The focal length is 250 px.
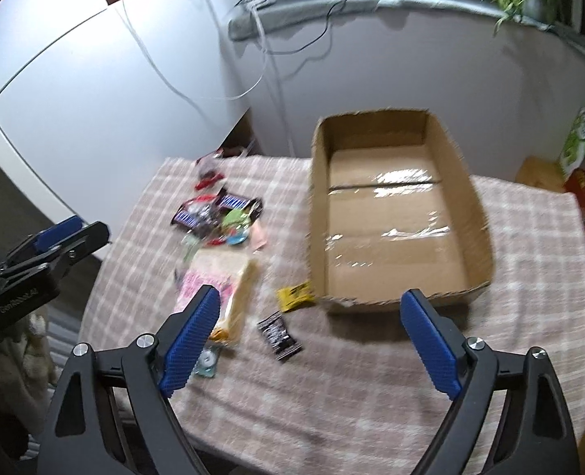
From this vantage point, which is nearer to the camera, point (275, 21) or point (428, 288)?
point (428, 288)

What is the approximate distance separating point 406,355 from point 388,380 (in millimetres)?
30

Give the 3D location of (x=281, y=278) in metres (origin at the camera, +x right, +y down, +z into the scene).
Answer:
(-0.013, 0.047, 0.291)

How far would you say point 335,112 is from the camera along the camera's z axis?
2.309 ft

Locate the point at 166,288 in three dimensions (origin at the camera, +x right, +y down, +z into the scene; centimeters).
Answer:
(-17.9, 7.4, 32.4)

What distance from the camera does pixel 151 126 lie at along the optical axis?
462 millimetres

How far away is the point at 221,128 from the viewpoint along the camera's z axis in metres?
0.691

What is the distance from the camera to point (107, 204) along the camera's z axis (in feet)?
1.332

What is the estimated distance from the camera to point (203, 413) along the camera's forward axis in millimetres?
221

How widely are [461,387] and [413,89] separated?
717mm

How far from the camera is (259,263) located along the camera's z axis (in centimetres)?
30.9

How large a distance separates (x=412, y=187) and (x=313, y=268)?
179 millimetres

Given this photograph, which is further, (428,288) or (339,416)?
(428,288)

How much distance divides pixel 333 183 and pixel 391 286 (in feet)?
0.522

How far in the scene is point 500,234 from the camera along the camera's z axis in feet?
0.766

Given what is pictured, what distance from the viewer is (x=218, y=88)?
0.628 metres

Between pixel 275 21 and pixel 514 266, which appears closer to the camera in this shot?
pixel 514 266

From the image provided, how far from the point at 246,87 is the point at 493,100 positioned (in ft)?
2.507

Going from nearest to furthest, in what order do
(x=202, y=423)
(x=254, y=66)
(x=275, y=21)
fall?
1. (x=202, y=423)
2. (x=275, y=21)
3. (x=254, y=66)

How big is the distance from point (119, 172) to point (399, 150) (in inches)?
20.56

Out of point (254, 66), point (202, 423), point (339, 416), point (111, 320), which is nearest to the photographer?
point (339, 416)

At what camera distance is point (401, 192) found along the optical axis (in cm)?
29.8

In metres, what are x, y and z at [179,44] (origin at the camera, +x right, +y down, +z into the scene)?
(-0.294, -0.470, 0.444)
